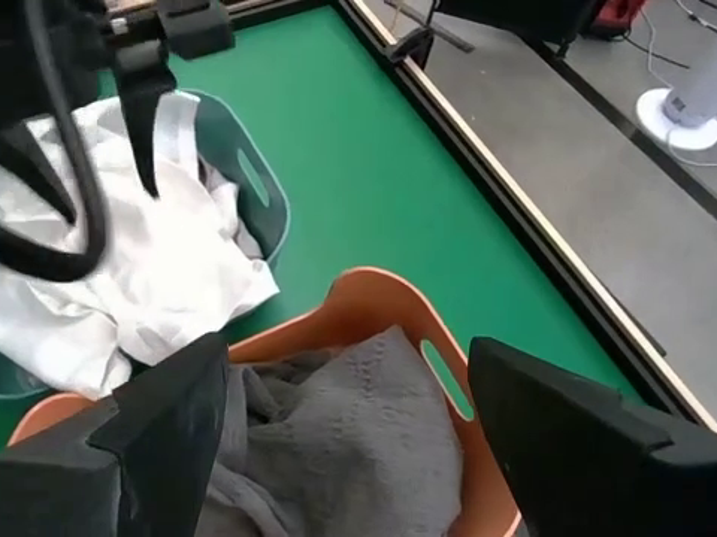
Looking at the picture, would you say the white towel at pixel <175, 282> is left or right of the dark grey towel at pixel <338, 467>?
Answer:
Left.
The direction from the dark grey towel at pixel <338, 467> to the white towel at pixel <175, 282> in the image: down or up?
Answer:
Up.
